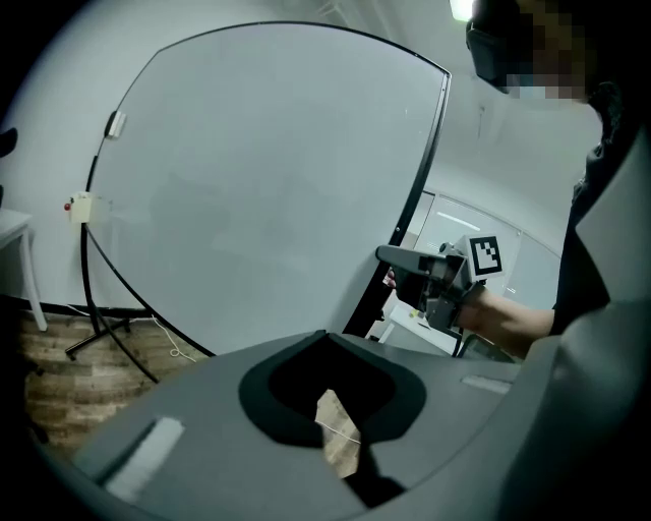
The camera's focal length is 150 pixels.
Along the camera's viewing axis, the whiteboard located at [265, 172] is 0.263 m out.
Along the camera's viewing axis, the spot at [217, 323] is 0.312 m out.
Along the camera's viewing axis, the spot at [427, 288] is 0.210 m out.
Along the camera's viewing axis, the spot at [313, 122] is 0.246 m out.
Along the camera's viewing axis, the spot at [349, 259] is 0.297 m out.
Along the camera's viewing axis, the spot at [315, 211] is 0.279 m out.
